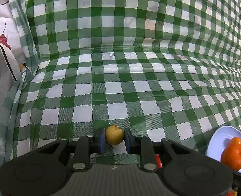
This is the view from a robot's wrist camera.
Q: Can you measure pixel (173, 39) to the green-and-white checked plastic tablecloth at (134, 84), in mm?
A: ~232 millimetres
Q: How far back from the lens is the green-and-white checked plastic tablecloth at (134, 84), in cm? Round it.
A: ~26 centimetres
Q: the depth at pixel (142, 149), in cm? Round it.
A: ~8 centimetres
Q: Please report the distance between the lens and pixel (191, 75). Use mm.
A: ~305 millimetres
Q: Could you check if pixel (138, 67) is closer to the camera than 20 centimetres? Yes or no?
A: no
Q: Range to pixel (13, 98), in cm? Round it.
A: ~18 centimetres
